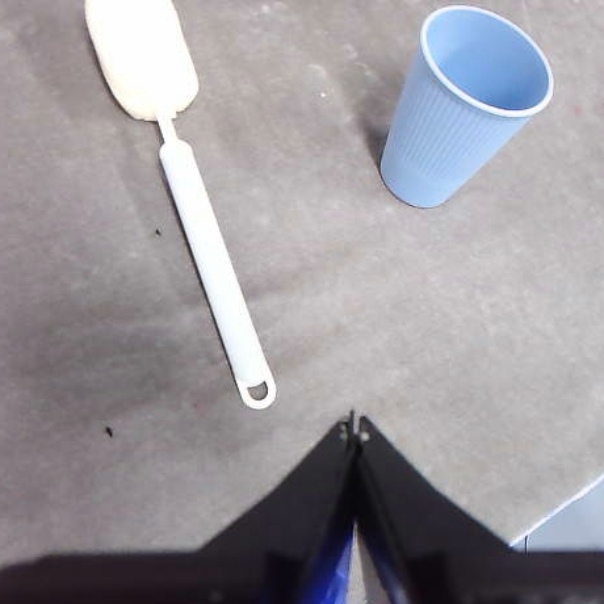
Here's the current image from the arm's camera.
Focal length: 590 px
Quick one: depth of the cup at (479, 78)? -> 37.6 cm
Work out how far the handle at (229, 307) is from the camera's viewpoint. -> 32.7 cm
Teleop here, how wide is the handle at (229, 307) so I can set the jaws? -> 1.8 cm
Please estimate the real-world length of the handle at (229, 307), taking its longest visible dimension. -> 16.8 cm
